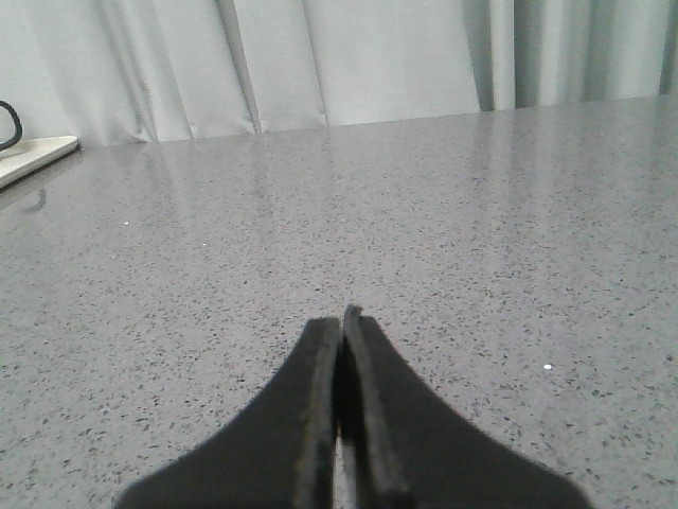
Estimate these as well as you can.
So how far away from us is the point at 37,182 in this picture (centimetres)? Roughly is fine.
Around 58 centimetres.

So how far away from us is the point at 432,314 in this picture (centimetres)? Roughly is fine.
Around 27 centimetres.

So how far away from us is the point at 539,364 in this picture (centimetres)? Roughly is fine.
Around 23 centimetres.

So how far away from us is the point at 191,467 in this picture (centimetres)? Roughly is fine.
Around 6 centimetres.

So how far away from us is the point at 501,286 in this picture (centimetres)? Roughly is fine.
Around 28 centimetres.

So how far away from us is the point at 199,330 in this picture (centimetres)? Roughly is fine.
Around 28 centimetres.

